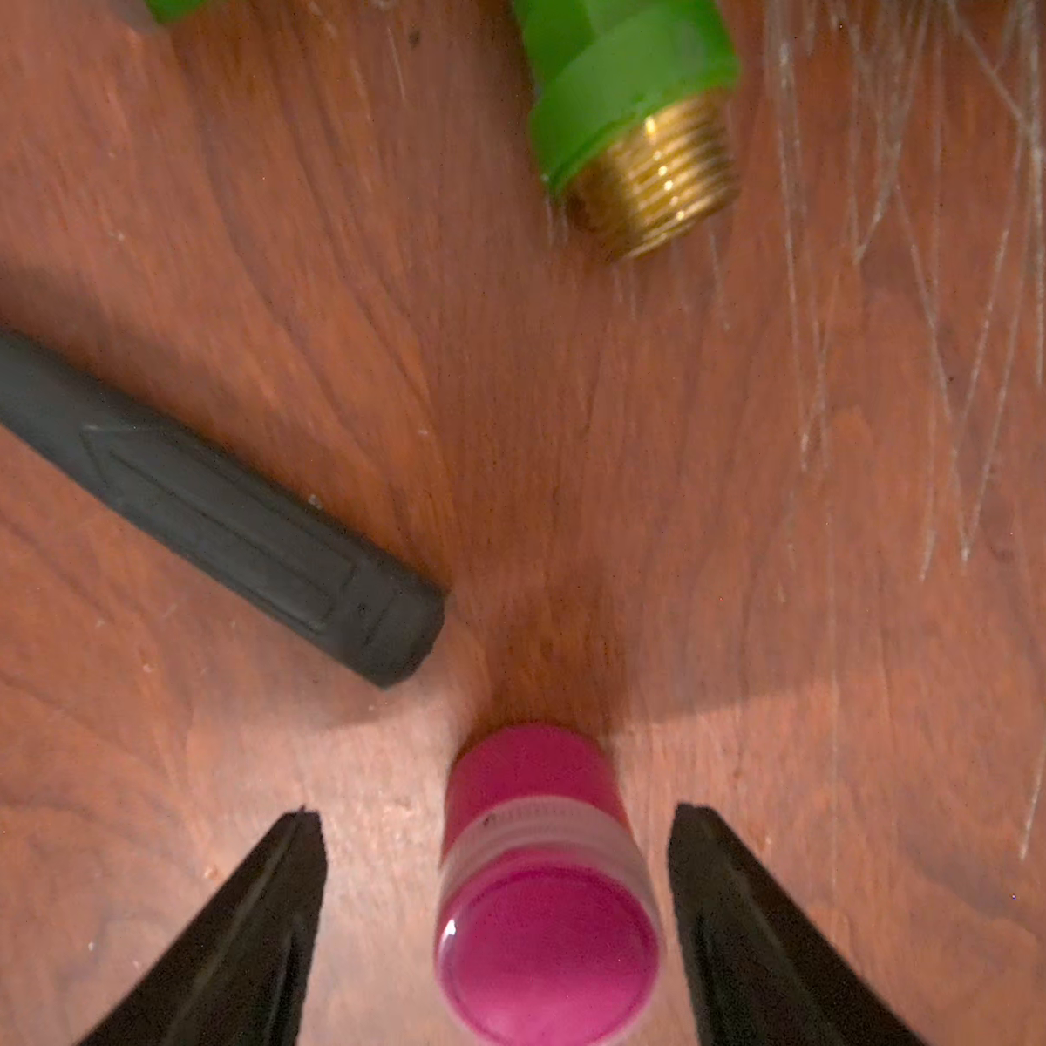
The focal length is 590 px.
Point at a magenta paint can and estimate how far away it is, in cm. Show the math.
Pixel: (548, 924)
Edge pixels: (441, 885), (650, 885)
Size in pixels = 650 - 441 = 209 px
Real size ≈ 3.0 cm
Depth = focal length · real size / size in pixels = 590 · 3.0 / 209 = 8.5 cm
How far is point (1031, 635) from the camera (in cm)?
11.1
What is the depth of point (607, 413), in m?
0.101
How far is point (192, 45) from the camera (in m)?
0.088
